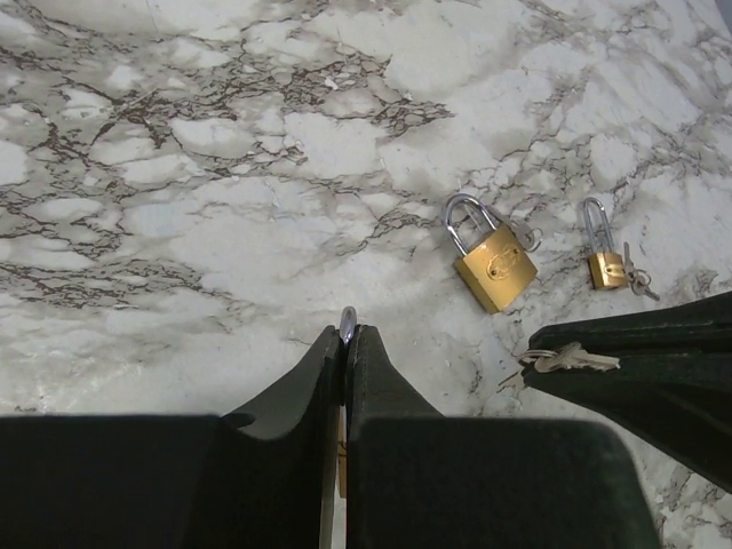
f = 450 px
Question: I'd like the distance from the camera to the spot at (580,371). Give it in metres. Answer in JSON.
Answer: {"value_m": 0.133}

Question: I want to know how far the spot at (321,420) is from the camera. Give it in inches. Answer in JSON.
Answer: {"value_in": 3.1}

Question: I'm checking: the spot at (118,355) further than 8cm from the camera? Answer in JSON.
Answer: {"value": true}

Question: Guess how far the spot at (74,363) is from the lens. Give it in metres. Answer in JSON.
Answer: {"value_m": 0.175}

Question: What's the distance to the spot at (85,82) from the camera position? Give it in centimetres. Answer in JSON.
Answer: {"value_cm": 20.5}

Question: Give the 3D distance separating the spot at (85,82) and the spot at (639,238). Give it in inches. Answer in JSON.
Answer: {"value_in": 15.8}

